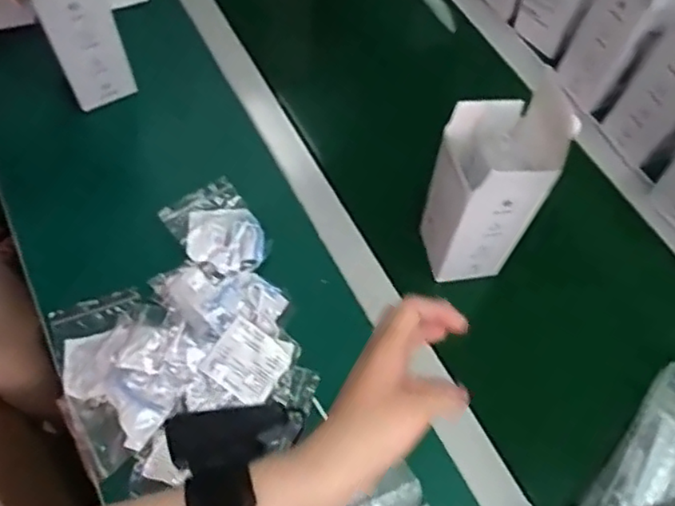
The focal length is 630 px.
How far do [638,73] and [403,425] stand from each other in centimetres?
58.5

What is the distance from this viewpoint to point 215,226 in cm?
69.7

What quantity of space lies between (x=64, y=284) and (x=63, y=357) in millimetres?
191

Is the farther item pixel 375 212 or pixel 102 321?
pixel 375 212

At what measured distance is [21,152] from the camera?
2.604 feet

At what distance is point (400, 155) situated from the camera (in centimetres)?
114.3

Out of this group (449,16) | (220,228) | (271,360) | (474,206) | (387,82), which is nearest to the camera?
(474,206)

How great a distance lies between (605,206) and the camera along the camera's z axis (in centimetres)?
77.4

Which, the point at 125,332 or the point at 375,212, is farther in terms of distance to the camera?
the point at 375,212

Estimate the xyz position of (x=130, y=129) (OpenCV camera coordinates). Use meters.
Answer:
(-0.254, -0.152, 0.775)

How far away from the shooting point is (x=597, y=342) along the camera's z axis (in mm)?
759

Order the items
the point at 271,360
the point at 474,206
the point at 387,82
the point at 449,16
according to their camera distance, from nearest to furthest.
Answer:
the point at 474,206
the point at 271,360
the point at 449,16
the point at 387,82

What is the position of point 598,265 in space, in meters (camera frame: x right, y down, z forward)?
(0.320, 0.015, 0.772)

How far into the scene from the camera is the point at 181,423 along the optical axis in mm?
374

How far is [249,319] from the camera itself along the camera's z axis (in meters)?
0.64

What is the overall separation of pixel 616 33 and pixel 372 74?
1.716 feet

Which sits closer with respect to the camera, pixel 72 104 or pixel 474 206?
pixel 474 206

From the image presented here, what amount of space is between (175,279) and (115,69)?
0.917 ft

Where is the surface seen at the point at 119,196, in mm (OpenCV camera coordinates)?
(-272, -70, 786)

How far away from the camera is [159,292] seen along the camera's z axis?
2.070ft

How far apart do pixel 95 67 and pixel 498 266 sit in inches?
19.98

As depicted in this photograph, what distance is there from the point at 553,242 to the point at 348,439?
21.68 inches

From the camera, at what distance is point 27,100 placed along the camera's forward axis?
30.96 inches
